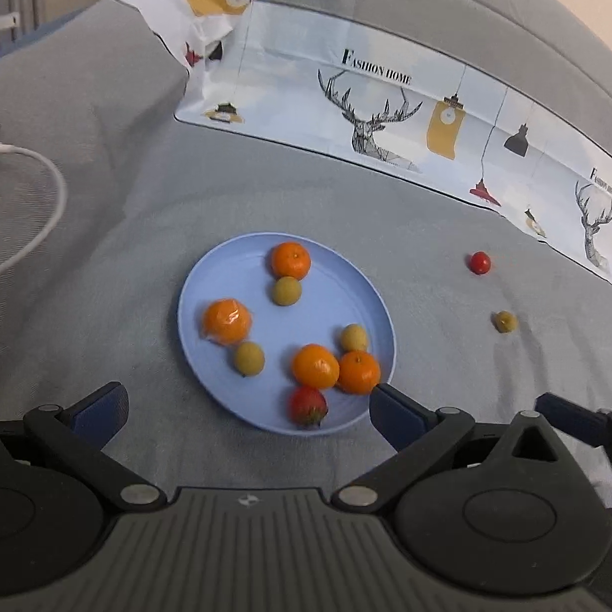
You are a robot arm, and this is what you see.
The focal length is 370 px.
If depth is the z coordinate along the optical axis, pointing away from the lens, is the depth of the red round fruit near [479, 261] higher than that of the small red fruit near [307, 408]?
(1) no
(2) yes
2
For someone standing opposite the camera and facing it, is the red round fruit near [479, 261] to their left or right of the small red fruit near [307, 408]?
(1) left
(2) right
1
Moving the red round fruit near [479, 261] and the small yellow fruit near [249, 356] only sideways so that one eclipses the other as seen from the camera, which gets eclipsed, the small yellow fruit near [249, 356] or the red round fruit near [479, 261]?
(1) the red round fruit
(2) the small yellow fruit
1
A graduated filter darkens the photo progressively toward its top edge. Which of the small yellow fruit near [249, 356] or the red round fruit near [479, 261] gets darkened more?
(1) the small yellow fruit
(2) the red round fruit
2
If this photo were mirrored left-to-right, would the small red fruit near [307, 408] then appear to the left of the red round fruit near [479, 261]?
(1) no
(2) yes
1
